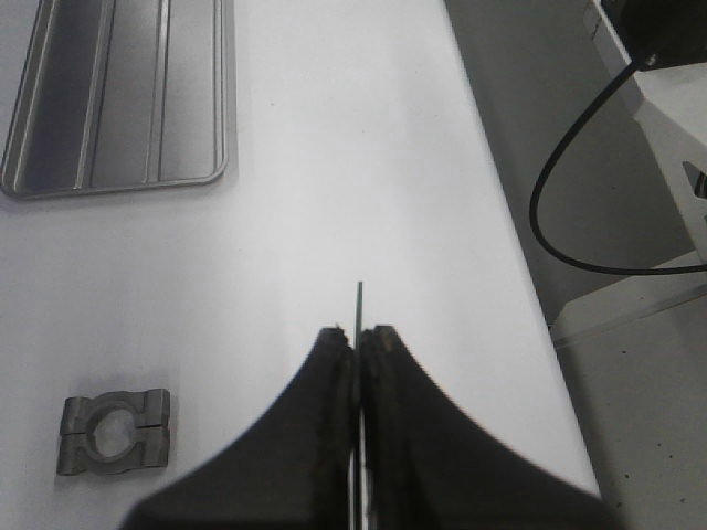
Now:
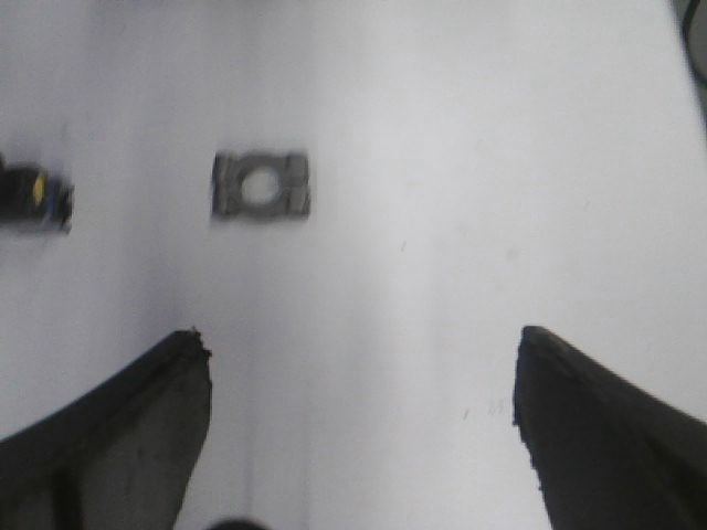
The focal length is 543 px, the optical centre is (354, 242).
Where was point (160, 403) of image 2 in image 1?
on the gripper
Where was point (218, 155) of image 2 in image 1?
[67, 401]
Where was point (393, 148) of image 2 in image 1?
[259, 372]
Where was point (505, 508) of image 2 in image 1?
out of view
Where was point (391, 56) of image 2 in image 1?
[255, 276]
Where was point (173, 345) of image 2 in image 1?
on the gripper
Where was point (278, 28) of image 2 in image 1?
[141, 254]
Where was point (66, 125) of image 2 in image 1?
out of view
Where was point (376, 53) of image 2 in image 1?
[240, 273]
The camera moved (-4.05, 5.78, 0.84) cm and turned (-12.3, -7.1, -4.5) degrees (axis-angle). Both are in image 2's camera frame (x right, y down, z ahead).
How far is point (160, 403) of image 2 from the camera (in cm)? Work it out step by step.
In image 1: it moves with the camera, so can't triangulate
Depth: about 9.3 cm
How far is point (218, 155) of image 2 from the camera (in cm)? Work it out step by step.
In image 1: (67, 401)
Lens distortion: small
Without the rotation = (67, 401) rotated by (12.3, 7.1, 4.5) degrees = (150, 257)
Parallax in y = 257 - 155 = 102 px
Pixels from centre = 257 - 242 = 15 px
Depth = (focal length * move down - pixels from centre * move ahead) / parallax = (543 * 5.78 - 15 * 0.84) / 102 = (3138.54 - 12.6) / 102 = 3125.94 / 102 = 30.6 cm
